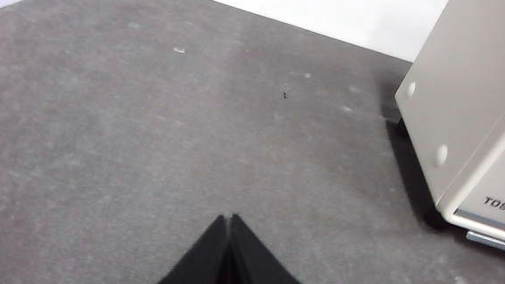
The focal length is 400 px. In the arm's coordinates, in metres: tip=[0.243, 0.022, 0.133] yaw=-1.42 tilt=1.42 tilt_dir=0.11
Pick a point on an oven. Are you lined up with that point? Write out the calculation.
Oven: pixel (461, 110)
Going straight down, the gripper lands: below the image
Offset right in the image ~ 0.195 m
Offset up in the image ~ 0.196 m
Image right, in the arm's axes = (cos(yaw), sin(yaw)) = (cos(-1.42), sin(-1.42)) = (0.150, -0.989)
Image up, in the arm's axes = (-sin(yaw), cos(yaw)) = (0.989, 0.150)
Move = offset right * image right + offset up * image up = 0.195 * (0.150, -0.989) + 0.196 * (0.989, 0.150) = (0.223, -0.163) m
Target = tip + move = (0.243, 0.022) + (0.223, -0.163) = (0.466, -0.141) m
Distance to move = sqrt(0.223**2 + (-0.163)**2) = 0.276 m
Lined up (within 0.02 m)? 0.276 >= 0.02, so no
